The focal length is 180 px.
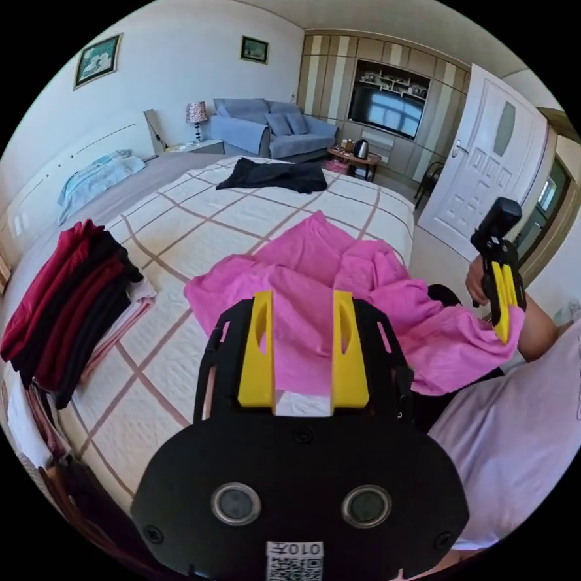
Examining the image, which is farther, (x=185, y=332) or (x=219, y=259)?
(x=219, y=259)

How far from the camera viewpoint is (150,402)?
185 millimetres

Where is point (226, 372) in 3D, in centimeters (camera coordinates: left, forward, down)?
(2.7, 7.0, 3.4)

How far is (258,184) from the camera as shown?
576mm

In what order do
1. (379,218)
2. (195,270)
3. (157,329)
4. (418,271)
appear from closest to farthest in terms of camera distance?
(157,329)
(195,270)
(379,218)
(418,271)

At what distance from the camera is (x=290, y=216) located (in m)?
0.461

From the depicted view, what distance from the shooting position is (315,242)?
0.393 m

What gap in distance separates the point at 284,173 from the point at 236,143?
1427 millimetres

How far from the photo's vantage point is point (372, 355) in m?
0.075

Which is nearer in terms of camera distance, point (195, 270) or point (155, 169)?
point (195, 270)

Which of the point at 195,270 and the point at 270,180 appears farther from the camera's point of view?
the point at 270,180

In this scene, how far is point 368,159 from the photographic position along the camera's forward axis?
1637 mm

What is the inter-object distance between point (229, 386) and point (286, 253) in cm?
32.5

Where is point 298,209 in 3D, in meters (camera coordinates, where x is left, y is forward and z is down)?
(-0.023, 0.487, -0.227)

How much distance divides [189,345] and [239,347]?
0.217m

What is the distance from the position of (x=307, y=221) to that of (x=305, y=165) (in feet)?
1.253

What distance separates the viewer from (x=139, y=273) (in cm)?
26.5

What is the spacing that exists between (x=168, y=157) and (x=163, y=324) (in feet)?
4.704

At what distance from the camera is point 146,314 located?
0.272m

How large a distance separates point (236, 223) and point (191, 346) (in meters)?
0.311

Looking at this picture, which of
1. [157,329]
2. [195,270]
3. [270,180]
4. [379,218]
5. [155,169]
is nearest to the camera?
[157,329]

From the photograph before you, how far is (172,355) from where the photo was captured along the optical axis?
0.233 metres

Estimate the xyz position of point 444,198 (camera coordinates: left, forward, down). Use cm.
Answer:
(-146.9, 125.4, -90.0)
